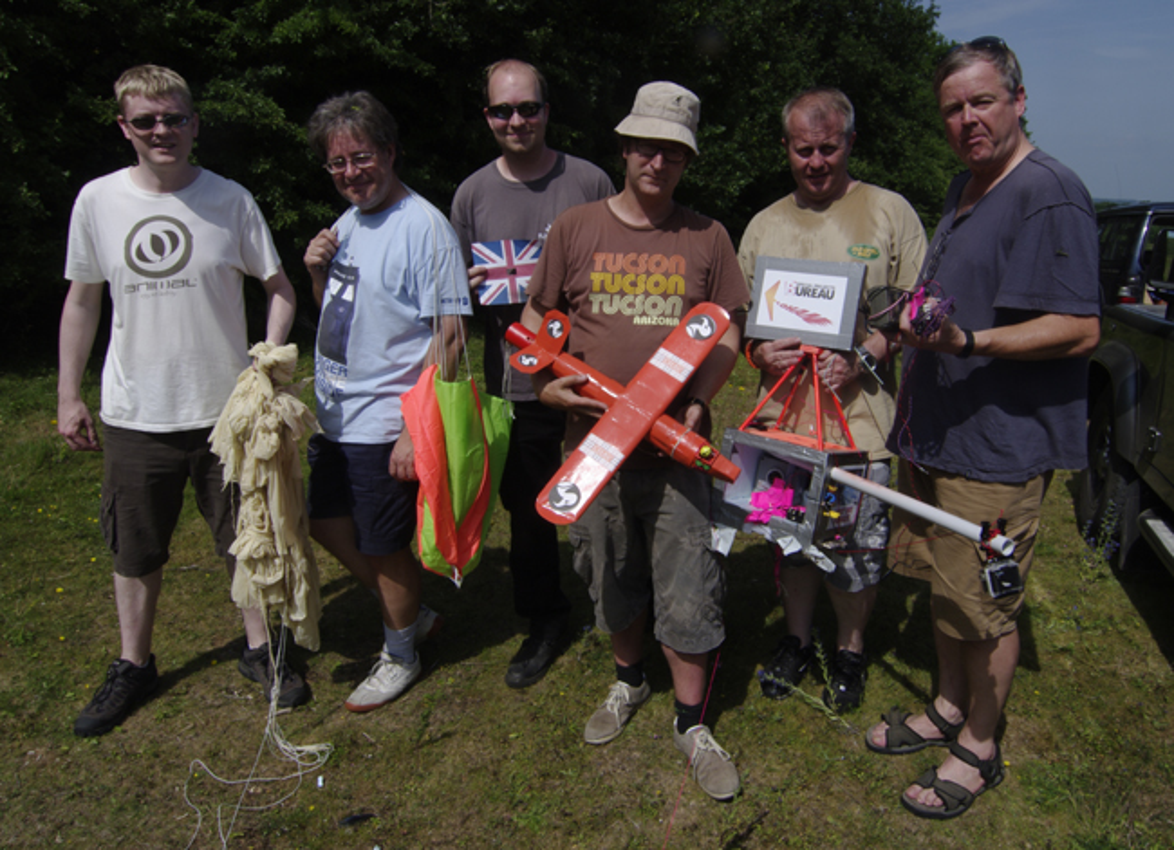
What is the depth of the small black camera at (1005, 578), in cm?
189.3
